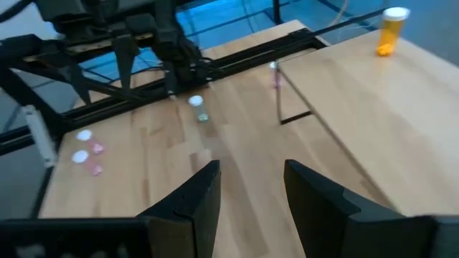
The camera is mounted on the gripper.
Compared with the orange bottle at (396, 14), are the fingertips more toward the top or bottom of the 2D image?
The fingertips are nearer the bottom of the 2D image than the orange bottle at (396, 14).
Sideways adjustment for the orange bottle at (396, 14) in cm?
From here, 20.4 cm right.
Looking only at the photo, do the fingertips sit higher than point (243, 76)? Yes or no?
No.
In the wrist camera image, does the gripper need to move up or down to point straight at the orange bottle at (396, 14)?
In the picture, up.
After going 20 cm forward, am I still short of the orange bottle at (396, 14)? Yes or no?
Yes
